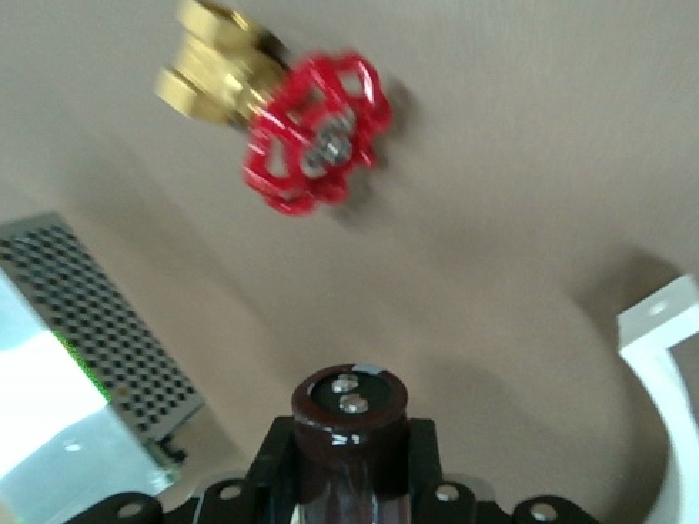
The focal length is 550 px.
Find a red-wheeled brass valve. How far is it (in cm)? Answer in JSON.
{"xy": [314, 117], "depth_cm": 14.8}
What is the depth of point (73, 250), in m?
0.237
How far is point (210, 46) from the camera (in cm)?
16.9
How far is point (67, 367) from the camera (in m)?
0.210
